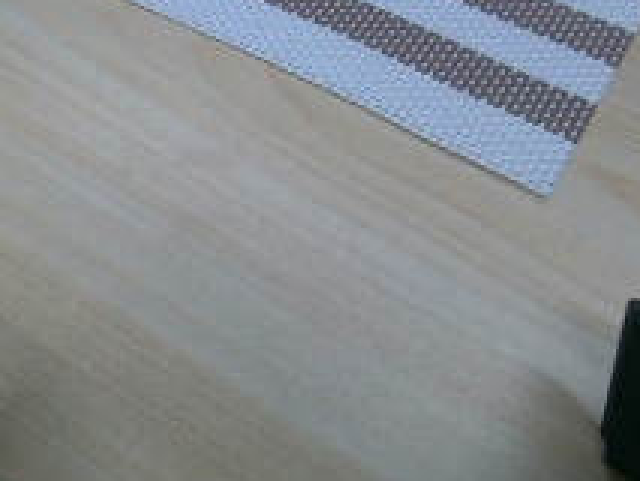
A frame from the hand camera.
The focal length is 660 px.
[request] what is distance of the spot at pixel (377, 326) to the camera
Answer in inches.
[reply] Maybe 4.2 in.
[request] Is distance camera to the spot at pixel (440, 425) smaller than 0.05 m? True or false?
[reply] false
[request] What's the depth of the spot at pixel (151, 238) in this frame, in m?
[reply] Roughly 0.110 m from the viewpoint.
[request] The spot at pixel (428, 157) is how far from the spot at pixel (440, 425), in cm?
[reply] Just about 4.9 cm.
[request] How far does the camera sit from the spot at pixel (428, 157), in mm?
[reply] Its depth is about 125 mm.
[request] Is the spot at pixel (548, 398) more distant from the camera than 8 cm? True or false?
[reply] true
